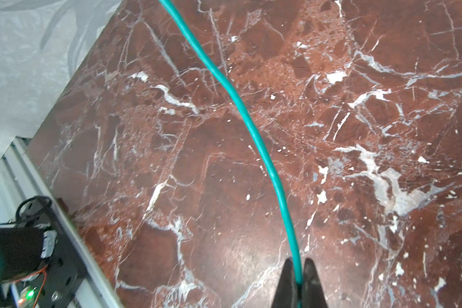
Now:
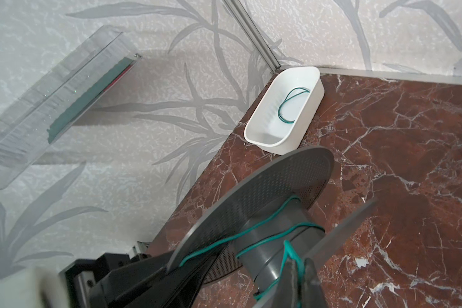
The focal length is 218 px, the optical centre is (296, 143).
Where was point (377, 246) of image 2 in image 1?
[358, 53]
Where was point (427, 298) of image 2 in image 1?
[431, 93]
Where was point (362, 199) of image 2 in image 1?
[336, 2]
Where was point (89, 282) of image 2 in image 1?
out of view
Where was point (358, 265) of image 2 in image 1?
[332, 81]
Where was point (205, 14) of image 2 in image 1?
out of view
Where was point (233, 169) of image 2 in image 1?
[145, 17]
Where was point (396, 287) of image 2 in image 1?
[386, 92]
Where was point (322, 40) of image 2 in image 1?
out of view
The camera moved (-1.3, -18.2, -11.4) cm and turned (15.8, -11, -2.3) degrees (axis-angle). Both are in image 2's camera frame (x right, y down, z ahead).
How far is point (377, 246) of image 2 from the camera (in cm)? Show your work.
In image 1: (358, 53)
Lens distortion: small, but non-square pixels can throw off triangulation
Estimated depth ≈ 35.7 cm
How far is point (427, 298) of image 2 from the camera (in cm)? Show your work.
In image 1: (431, 93)
Lens distortion: small, but non-square pixels can throw off triangulation
Estimated depth ≈ 29.6 cm
